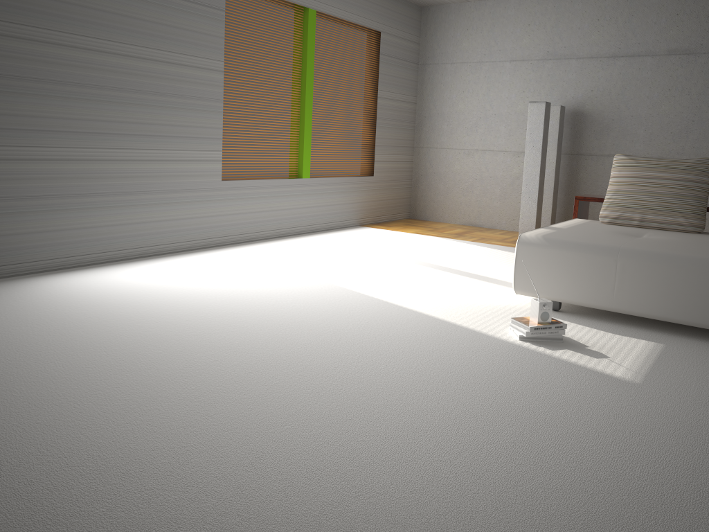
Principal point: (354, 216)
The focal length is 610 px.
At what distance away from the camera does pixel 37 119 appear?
4555mm

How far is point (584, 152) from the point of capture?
7.85 m

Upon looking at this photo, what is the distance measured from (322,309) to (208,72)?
2924mm

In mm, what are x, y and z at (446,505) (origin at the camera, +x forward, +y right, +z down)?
(1894, 286, 892)

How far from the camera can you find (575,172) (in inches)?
312

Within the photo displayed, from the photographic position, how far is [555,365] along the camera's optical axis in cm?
319

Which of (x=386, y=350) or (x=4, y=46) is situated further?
(x=4, y=46)

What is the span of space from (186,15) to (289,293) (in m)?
2.84

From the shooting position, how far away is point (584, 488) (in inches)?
79.9

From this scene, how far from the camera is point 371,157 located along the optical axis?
8729 millimetres

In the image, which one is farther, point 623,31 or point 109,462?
point 623,31

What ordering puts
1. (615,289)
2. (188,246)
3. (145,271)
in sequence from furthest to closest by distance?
(188,246) → (145,271) → (615,289)

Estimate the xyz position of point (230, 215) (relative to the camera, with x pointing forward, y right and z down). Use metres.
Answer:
(6.28, -1.27, -0.02)

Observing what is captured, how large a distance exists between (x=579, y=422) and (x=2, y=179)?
408 cm

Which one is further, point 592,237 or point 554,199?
point 554,199

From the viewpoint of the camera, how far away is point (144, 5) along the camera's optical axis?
5193 millimetres

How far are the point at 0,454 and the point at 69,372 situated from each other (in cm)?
74

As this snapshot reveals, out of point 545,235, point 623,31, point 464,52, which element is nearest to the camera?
point 545,235

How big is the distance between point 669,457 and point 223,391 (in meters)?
1.78

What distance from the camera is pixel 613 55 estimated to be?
7572 mm

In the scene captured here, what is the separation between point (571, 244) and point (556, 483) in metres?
2.33

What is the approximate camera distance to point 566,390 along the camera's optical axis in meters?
2.86

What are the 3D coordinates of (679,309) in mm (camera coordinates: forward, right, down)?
(3755, 1994, 566)
